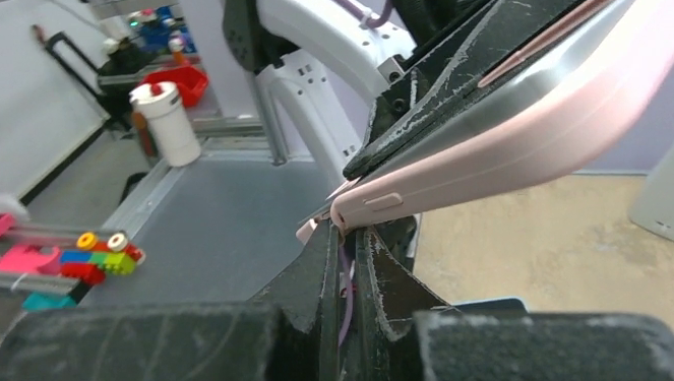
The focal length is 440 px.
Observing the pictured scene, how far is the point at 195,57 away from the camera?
1373mm

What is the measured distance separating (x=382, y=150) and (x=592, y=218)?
0.60 m

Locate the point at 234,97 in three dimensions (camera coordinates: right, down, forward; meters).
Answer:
(-0.260, -0.238, 1.125)

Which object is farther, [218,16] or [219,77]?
[219,77]

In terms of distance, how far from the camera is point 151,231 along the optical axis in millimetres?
805

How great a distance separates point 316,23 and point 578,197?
51.0cm

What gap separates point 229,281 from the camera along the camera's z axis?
2.214ft

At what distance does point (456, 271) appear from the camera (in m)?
0.61

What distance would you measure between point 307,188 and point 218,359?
30.61 inches

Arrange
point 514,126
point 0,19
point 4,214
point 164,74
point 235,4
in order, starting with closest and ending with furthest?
point 514,126
point 235,4
point 4,214
point 164,74
point 0,19

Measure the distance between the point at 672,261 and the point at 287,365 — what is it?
0.67 metres

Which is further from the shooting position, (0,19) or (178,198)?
(0,19)

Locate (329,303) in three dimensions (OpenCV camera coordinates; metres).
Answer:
(-0.001, 0.021, 0.084)

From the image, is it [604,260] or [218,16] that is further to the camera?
[218,16]

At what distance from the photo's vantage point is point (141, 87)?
0.89m

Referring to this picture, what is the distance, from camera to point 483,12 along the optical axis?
17.6 cm

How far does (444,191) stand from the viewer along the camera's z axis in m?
0.09

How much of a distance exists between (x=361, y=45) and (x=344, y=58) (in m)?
0.02

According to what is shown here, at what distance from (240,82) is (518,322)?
112.1cm

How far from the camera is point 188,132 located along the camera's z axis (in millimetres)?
918

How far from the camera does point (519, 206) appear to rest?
26.58 inches

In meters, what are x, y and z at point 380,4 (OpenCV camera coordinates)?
(0.066, -0.280, 0.653)

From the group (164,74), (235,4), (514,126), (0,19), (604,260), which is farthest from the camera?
(0,19)
